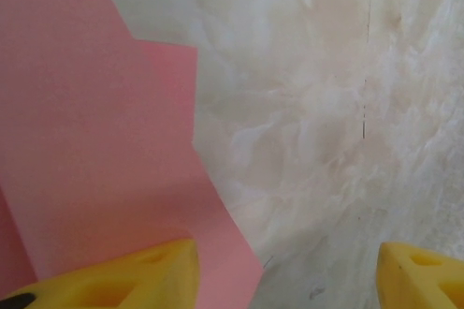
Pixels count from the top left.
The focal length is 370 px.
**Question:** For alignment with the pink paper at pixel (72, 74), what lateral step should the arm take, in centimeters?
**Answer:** 4.5 left

